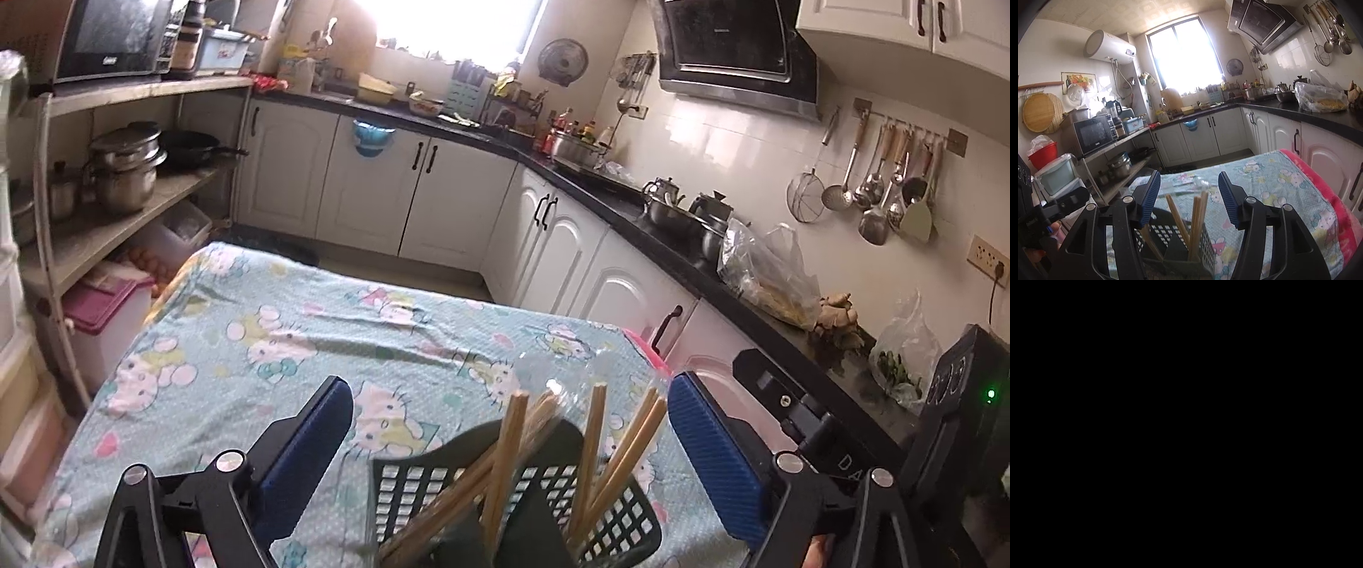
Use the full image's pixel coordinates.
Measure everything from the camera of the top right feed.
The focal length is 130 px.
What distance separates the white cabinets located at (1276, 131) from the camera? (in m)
0.70
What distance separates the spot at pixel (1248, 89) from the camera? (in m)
1.41
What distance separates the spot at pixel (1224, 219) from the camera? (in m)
0.29
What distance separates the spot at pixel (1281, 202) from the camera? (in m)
0.26
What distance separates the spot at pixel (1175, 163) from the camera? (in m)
1.94
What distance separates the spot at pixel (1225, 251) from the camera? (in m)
0.20
